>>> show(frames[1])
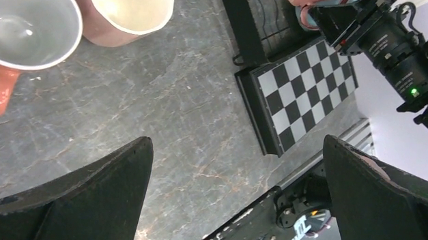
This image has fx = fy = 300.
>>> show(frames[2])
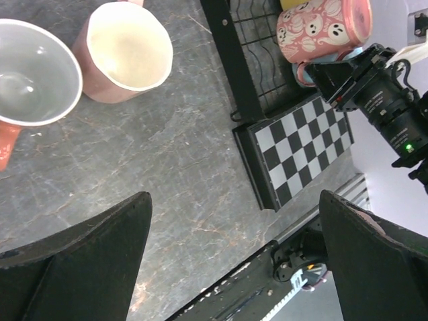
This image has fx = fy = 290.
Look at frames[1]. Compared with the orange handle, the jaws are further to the right in the image.
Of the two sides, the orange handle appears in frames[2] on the left.
